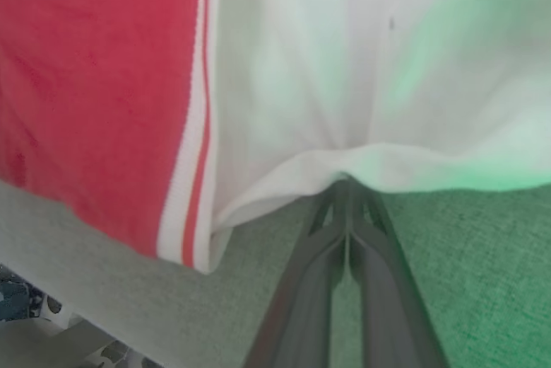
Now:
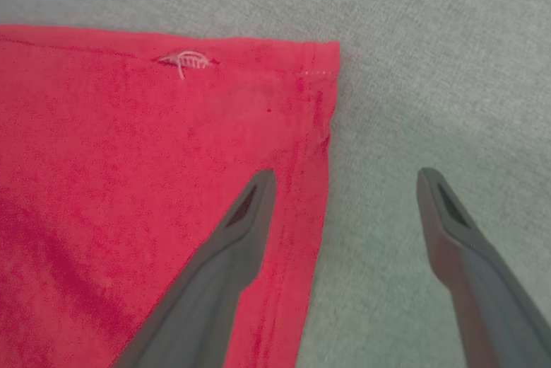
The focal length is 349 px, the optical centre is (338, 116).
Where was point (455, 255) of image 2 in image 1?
on the gripper
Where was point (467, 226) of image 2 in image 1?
on the gripper
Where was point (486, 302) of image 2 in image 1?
on the gripper
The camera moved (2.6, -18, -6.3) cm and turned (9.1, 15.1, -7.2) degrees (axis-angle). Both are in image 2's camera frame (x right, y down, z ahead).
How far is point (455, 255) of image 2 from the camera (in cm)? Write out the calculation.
Same point in image 1: it moves with the camera, so can't triangulate
Estimated depth ≈ 7.8 cm
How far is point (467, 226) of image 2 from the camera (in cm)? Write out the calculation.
Same point in image 1: it moves with the camera, so can't triangulate
Estimated depth ≈ 8.4 cm
